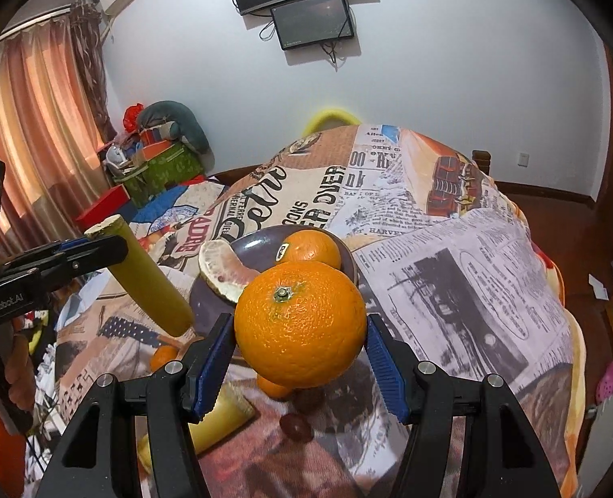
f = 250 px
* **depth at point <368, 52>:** 38.9 inches
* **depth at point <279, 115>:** 53.6 inches
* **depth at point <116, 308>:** 12.8 inches
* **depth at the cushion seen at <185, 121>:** 53.3 inches
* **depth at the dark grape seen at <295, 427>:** 5.7 inches
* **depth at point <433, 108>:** 43.5 inches
